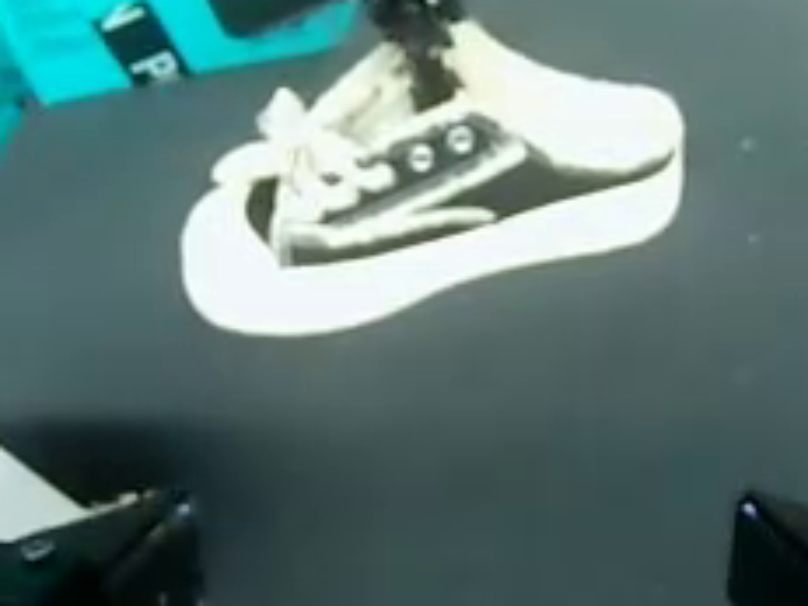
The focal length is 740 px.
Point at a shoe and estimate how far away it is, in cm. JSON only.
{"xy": [365, 201], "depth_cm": 32.2}
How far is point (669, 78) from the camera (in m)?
0.454
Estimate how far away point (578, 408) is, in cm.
31.8
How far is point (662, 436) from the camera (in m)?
0.303
